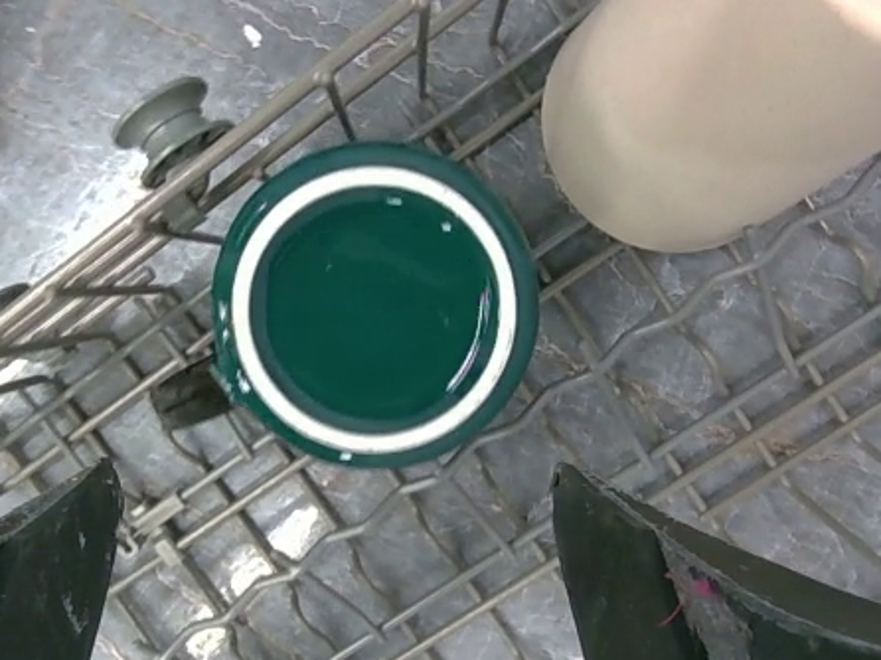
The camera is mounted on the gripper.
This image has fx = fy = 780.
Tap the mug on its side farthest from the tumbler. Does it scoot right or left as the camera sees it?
Right
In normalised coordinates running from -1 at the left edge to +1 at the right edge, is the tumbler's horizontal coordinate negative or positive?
Positive
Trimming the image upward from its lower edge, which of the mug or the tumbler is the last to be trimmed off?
The tumbler
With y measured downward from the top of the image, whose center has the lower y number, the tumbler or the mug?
The tumbler
